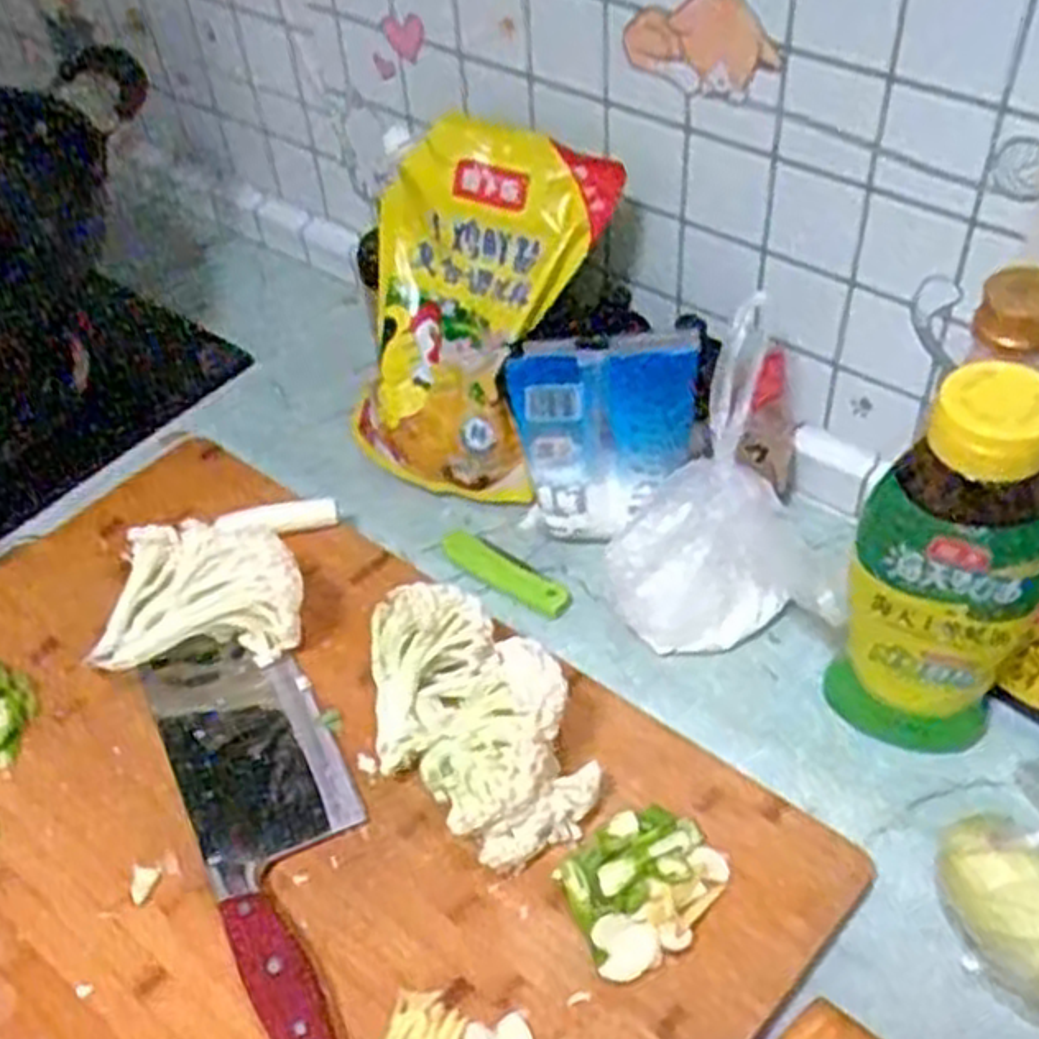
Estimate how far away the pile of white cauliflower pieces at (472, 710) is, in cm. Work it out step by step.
Endpoints: (371, 617), (592, 809)
True span ~ 16.0 cm
Span in pixels = sqrt((592 - 371)**2 + (809 - 617)**2) = 293 px
Focal length ~ 1140 px
Depth = focal length * true span / span in pixels = 1140 * 16.0 / 293 = 62.3 cm
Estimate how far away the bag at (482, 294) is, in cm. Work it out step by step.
Endpoints: (523, 128), (417, 486)
True span ~ 25.5 cm
Span in pixels = sqrt((523 - 417)**2 + (486 - 128)**2) = 373 px
Depth = focal length * true span / span in pixels = 1140 * 25.5 / 373 = 77.9 cm
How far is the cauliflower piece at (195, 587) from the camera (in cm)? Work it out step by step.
Endpoints: (91, 648), (299, 647)
True span ~ 12.8 cm
Span in pixels = sqrt((299 - 91)**2 + (648 - 647)**2) = 208 px
Depth = focal length * true span / span in pixels = 1140 * 12.8 / 208 = 70.2 cm
